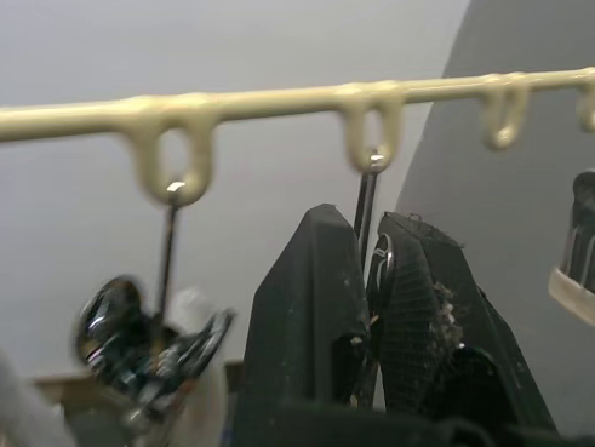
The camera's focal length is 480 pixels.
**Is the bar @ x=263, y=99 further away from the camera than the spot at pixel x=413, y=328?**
yes

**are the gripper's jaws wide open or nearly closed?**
nearly closed

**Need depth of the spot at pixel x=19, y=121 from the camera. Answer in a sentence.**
The spot at pixel x=19, y=121 lies at roughly 8.5 cm from the camera.

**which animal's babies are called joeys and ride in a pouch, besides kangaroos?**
wallabies, koalas and other marsupials

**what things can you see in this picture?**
there's a pale yellow rail with loops, black gripper jaws, thin metal hooks or rods, a blurry shiny dark object, and a plain wall behind.

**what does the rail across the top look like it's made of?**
it looks like cream or pale yellow plastic, or something coated in it.

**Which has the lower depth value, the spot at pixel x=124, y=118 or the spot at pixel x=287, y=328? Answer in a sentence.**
Comparing how far the spot at pixel x=124, y=118 and the spot at pixel x=287, y=328 are from the camera, the nearer is the spot at pixel x=287, y=328.

